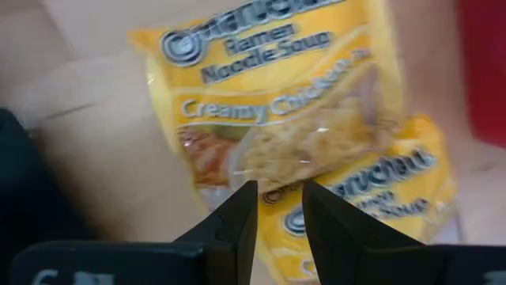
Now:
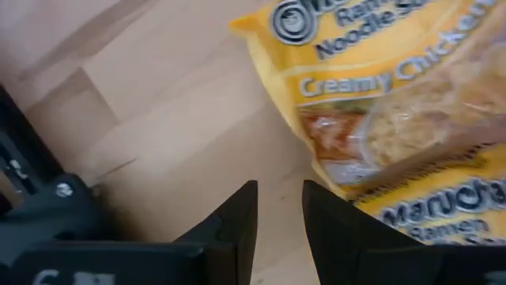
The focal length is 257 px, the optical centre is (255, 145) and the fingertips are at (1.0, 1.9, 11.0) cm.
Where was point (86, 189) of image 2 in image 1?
[23, 128]
